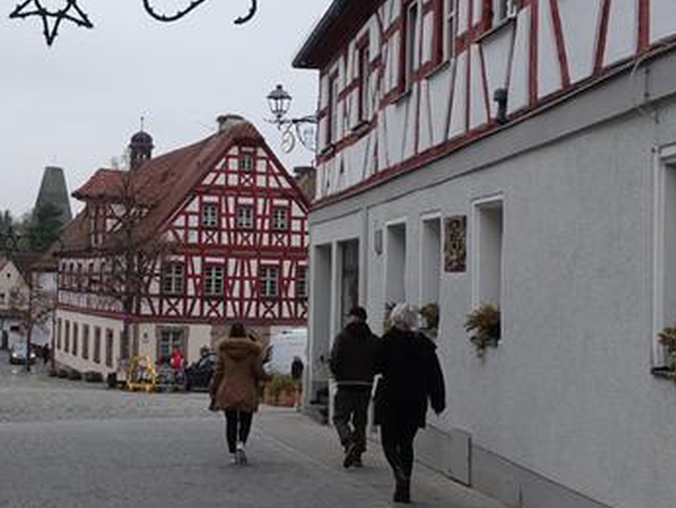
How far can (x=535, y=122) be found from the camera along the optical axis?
35.3ft

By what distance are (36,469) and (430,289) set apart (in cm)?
480

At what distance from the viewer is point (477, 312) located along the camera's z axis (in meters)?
12.0

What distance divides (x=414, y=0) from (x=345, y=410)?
5.45m

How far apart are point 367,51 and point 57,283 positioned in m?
47.6

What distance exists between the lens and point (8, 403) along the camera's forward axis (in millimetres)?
26104

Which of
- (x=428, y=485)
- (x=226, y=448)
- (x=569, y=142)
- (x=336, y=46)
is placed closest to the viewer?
(x=569, y=142)

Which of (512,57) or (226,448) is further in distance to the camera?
(226,448)

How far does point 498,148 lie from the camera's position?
11.7m

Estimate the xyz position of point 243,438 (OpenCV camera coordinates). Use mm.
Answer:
(-991, 1930, 13209)

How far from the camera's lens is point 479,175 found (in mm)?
12406

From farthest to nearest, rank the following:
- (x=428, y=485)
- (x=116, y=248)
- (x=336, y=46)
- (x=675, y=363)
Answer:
(x=116, y=248)
(x=336, y=46)
(x=428, y=485)
(x=675, y=363)

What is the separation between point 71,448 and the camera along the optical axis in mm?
14208

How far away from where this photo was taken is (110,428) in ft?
56.2

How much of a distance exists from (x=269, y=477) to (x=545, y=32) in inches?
191

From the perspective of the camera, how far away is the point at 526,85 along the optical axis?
11.1 m

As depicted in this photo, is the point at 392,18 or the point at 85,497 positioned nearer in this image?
the point at 85,497

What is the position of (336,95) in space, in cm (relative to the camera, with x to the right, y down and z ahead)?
(-4, -258, 2054)

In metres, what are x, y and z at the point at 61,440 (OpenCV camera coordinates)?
(-3.37, 2.28, 15.13)

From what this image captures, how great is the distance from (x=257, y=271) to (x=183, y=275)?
2957mm

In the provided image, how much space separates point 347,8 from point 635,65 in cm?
1013

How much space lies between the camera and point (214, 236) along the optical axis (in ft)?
159

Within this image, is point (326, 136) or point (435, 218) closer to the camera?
point (435, 218)
